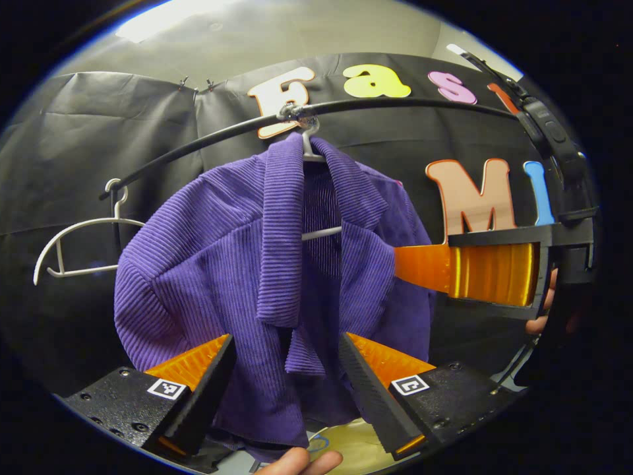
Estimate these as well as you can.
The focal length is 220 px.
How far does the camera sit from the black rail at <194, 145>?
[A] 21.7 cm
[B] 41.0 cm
A

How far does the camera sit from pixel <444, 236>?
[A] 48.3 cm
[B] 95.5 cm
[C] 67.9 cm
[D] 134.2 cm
A

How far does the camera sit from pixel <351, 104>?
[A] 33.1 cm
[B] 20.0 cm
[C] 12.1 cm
B

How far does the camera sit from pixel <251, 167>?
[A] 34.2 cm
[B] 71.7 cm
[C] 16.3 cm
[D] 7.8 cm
C

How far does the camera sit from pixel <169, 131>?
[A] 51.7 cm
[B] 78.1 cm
A

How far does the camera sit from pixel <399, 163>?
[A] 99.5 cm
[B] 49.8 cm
B

